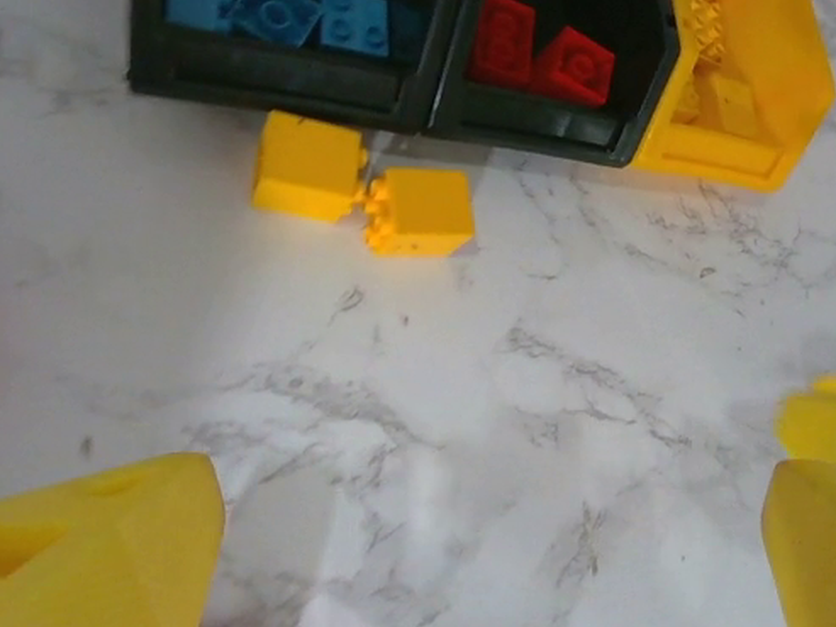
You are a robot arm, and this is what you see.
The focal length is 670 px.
**In a mirrored, selfie-style preview of this shot, which way from the large yellow plastic brick seen at (312, 160) is the red lego seen at (574, 68): left or right?**
Left

**If the camera pans steadily, which direction, left or right, makes the yellow bin seen at (750, 94) drop out of view soonest?**
Left

**If the red lego seen at (574, 68) drifted to the right in the image, would it gain clearance from the large yellow plastic brick seen at (312, 160)?**
Yes

**Treating the picture as a map oriented with north at the top, which is further south: the red lego seen at (574, 68) or the small yellow plastic studded brick seen at (418, 210)?**
The small yellow plastic studded brick

